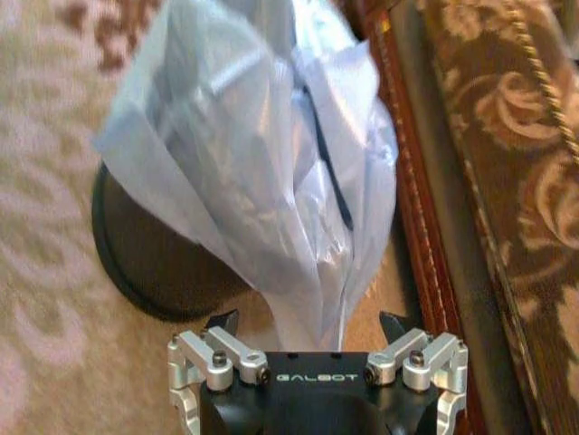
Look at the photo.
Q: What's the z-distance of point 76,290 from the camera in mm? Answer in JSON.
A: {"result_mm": 330}
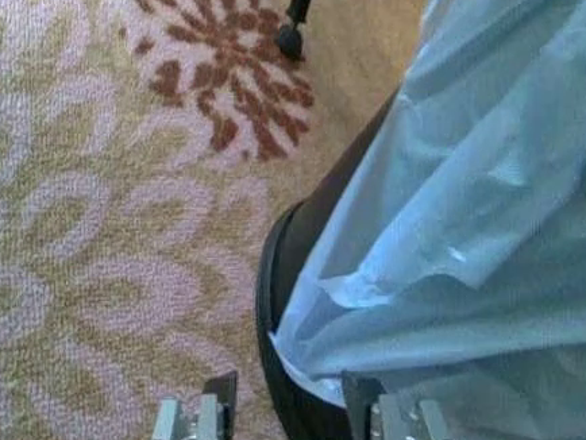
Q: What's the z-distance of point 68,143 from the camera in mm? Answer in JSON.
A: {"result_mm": 312}
